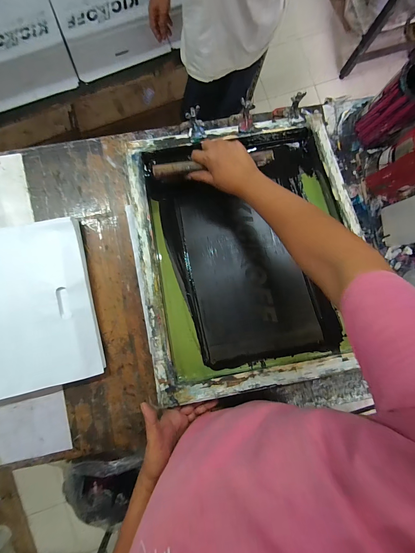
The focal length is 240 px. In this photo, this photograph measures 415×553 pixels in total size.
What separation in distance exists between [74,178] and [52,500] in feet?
6.427

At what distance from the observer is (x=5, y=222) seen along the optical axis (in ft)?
1.880

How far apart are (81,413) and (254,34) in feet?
3.456

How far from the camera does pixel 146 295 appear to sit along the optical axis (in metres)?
0.478

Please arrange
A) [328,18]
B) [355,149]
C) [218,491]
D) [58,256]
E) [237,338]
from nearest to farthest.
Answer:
[218,491] < [237,338] < [58,256] < [355,149] < [328,18]

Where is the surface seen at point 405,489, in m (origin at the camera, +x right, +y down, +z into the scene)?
(0.131, 0.141, 0.161)

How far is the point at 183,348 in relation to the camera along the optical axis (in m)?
0.490

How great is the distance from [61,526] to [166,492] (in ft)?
6.248

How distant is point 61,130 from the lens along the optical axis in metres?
1.408

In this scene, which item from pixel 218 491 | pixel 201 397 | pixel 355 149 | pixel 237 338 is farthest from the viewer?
pixel 355 149

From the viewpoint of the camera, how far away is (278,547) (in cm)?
18.9

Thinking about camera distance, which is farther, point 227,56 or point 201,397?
point 227,56

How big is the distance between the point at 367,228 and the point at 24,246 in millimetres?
820

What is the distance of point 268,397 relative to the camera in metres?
0.600

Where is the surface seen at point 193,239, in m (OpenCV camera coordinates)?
(-0.030, -0.082, 0.541)

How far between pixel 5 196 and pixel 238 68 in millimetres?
717

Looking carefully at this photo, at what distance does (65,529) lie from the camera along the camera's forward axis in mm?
1468

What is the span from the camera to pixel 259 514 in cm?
21.9

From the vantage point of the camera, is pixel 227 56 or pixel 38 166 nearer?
pixel 38 166

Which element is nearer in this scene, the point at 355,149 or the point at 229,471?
the point at 229,471

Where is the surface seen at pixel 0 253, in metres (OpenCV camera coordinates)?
(-0.456, -0.052, 0.537)

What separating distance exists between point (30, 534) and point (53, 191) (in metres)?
1.961

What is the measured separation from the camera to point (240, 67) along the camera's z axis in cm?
70.9
